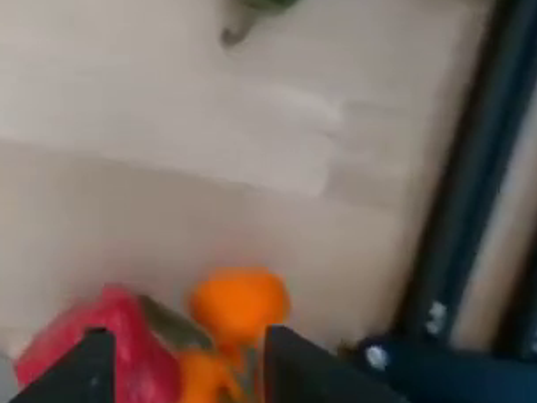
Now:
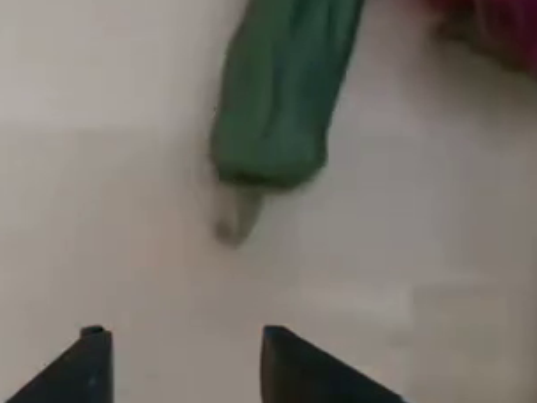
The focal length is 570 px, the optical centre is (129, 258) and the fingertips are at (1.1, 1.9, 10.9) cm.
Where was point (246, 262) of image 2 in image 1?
[237, 63]
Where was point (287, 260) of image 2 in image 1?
[264, 67]
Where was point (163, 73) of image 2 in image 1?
out of view
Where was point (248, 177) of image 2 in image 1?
out of view
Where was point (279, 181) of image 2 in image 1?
out of view
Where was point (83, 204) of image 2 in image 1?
out of view
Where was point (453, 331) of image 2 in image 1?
[366, 135]
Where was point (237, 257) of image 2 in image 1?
[232, 58]
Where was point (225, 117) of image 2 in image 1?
out of view
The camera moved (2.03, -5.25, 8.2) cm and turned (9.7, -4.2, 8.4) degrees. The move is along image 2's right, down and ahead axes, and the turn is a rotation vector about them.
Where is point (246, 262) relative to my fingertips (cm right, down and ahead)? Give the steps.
Same point in image 1: (237, 63)
Lens distortion: small
With the camera's turn undone = (237, 63) rotated by (-9.7, 4.2, -8.4) degrees = (253, 147)
Shift in y = 147 − 262 = -115 px
Pixels from centre = 147 − 258 = -111 px
Depth = (focal length × move down − pixels from centre × move ahead) / shift = (570 × (-5.25) − (-111) × 8.2) / (-115) = (-2992.5 − (-910.2)) / (-115) = -2082.3 / (-115) = 18.1 cm
Right of the camera = (x − centre x) × depth / focal length = (246 − 129) × 18.1 / 570 = 3.7 cm
Down from the camera = (y − centre y) × depth / focal length = (262 − 258) × 18.1 / 570 = 0.1 cm
From the fingertips = (right, down, depth) − fingertips = (3.7, 0.1, 18.1) − (1.1, 1.9, 10.9) = (2.6, -1.8, 7.2) cm
If I closed now, would that point be between the fingertips? no
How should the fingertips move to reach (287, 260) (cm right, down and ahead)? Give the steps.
Same point in image 1: (264, 67)
Lens distortion: small
With the camera's turn undone = (264, 67) rotated by (-9.7, 4.2, -8.4) degrees = (280, 147)
Shift in y = 147 − 260 = -113 px
Pixels from centre = 147 − 258 = -111 px
Depth = (focal length × move down − pixels from centre × move ahead) / shift = (570 × (-5.25) − (-111) × 8.2) / (-113) = (-2992.5 − (-910.2)) / (-113) = -2082.3 / (-113) = 18.4 cm
Right of the camera = (x − centre x) × depth / focal length = (287 − 129) × 18.4 / 570 = 5.1 cm
Down from the camera = (y − centre y) × depth / focal length = (260 − 258) × 18.4 / 570 = 0.1 cm
From the fingertips = (right, down, depth) − fingertips = (5.1, 0.1, 18.4) − (1.1, 1.9, 10.9) = (4.0, -1.8, 7.5) cm
If I closed now, would that point be between the fingertips? no
